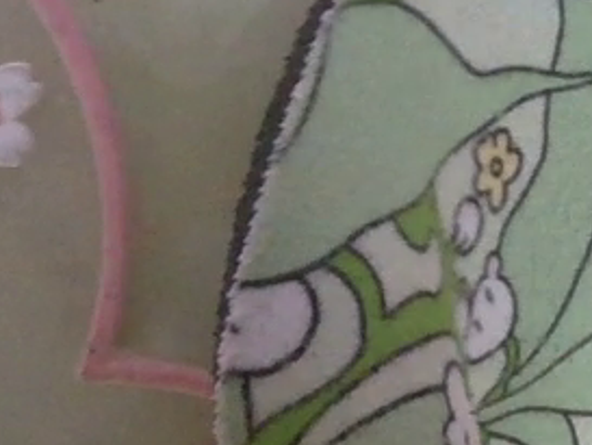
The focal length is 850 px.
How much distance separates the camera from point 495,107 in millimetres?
86

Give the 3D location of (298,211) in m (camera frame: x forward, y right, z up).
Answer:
(0.068, 0.000, 0.001)

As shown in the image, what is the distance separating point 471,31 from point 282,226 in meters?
0.031

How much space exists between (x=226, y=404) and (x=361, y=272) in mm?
14

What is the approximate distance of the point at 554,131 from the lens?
0.088 meters

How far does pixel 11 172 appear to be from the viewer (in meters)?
0.079

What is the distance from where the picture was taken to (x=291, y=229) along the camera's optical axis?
0.067 m

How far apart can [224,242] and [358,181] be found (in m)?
0.019

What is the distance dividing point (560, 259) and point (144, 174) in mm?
44

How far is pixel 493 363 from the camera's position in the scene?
3.54 inches

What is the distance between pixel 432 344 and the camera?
6.6 cm

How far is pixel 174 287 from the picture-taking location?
8.3 cm

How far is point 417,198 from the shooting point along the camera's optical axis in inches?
2.83

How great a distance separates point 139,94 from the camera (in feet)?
0.266

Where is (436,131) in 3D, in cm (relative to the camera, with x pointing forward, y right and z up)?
(8.1, 1.4, 0.9)

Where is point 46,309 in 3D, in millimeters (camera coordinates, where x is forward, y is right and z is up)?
(81, -22, -8)
